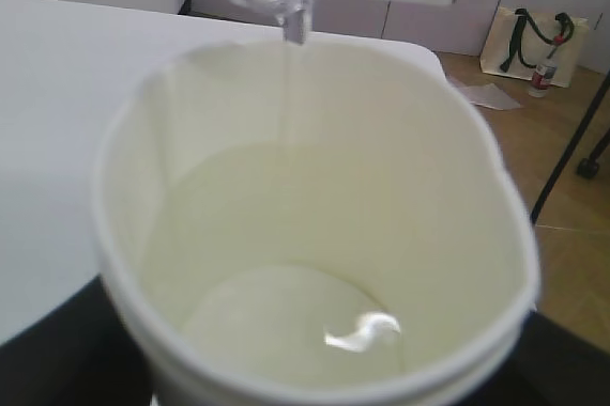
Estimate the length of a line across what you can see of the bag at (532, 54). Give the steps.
Physical span: about 25.6 cm
Opposite edges: (528, 79), (539, 14)
Span in the image = sqrt((539 - 528)^2 + (79 - 14)^2) = 66 px
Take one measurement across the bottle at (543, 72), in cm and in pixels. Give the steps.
Physical span: about 25.7 cm
Opposite edges: (533, 96), (560, 36)
Span in the image = sqrt((560 - 533)^2 + (96 - 36)^2) = 66 px
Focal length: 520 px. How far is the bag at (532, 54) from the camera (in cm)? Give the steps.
Depth = focal length * physical span / span in the image = 520 * 25.6 / 66 = 201.7 cm
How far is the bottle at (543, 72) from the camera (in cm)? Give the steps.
Depth = focal length * physical span / span in the image = 520 * 25.7 / 66 = 202.5 cm
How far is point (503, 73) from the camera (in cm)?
215.0
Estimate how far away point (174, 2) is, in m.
1.867
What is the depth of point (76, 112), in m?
0.356
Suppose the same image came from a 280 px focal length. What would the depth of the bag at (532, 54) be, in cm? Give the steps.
Depth = focal length * physical span / span in the image = 280 * 25.6 / 66 = 108.6 cm
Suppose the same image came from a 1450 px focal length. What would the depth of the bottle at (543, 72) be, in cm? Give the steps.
Depth = focal length * physical span / span in the image = 1450 * 25.7 / 66 = 564.6 cm
